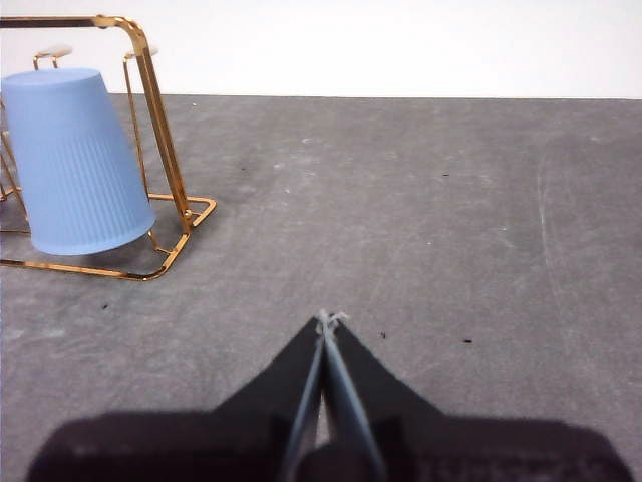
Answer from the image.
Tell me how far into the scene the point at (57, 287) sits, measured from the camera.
0.340 meters, roughly.
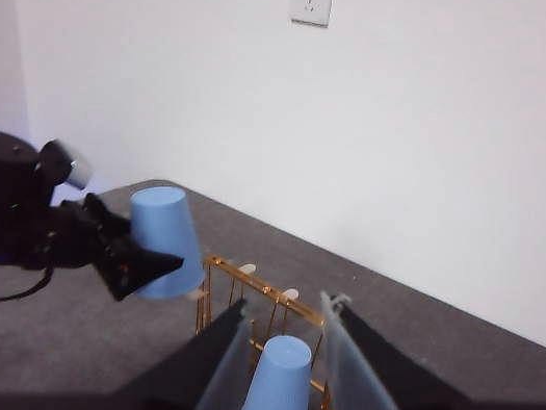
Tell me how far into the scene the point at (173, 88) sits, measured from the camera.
1.154 meters, roughly.
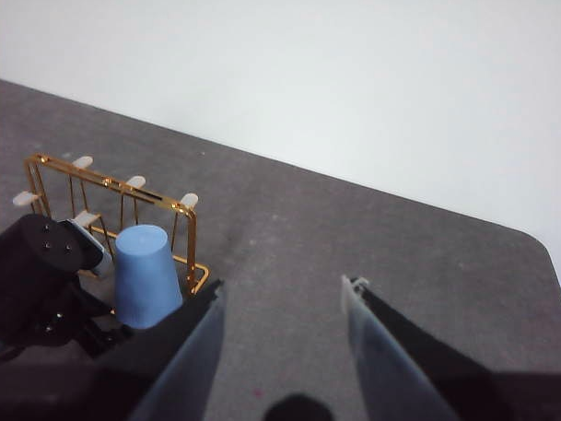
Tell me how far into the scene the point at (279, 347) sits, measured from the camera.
0.567 meters, roughly.
